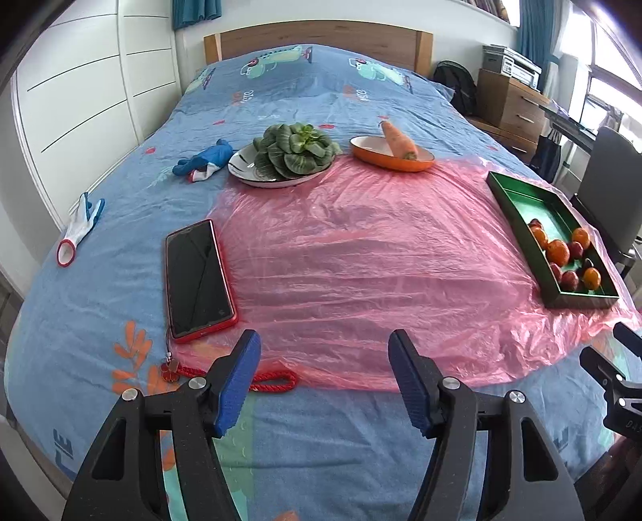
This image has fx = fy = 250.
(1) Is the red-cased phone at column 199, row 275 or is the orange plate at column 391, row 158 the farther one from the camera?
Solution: It would be the orange plate.
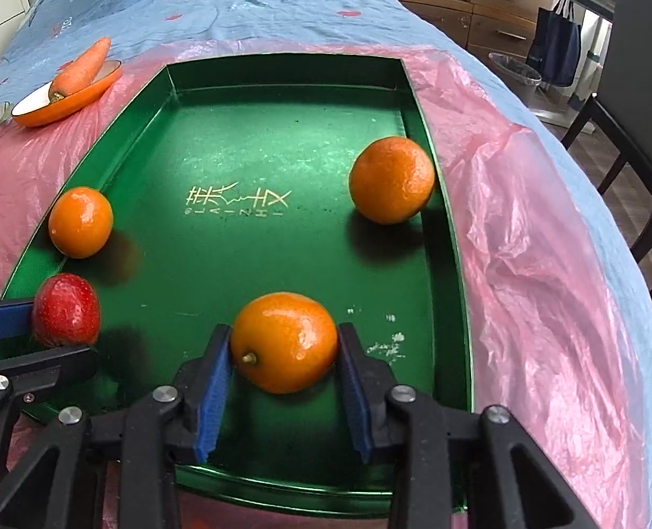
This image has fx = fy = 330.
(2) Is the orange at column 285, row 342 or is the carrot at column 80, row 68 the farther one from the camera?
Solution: It would be the carrot.
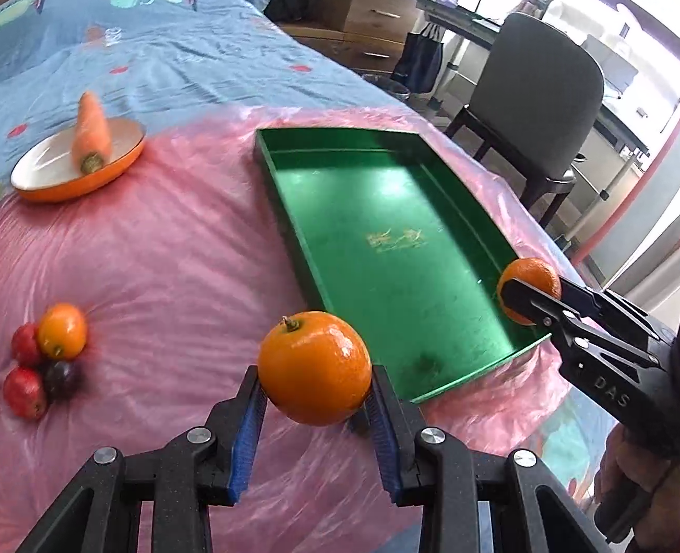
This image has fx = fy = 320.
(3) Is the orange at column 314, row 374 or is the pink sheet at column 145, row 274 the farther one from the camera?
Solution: It would be the pink sheet.
